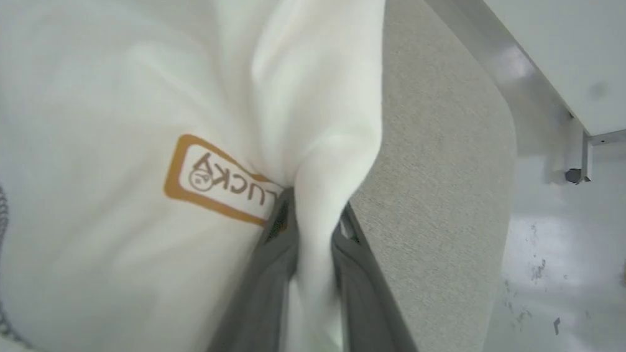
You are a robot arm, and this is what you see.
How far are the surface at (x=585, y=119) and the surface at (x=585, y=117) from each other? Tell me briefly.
Approximately 8mm.
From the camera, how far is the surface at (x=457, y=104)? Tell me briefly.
Depth: 290mm.
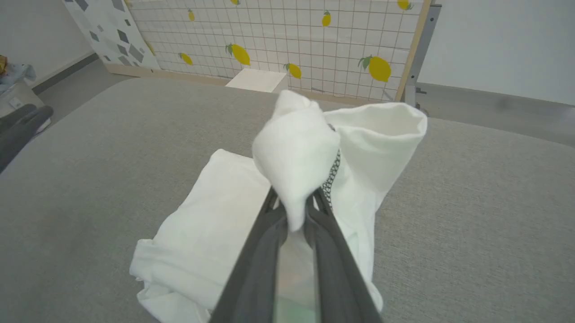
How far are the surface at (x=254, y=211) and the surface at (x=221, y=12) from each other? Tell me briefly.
Approximately 930mm.
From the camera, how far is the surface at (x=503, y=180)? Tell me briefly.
Depth: 282mm.
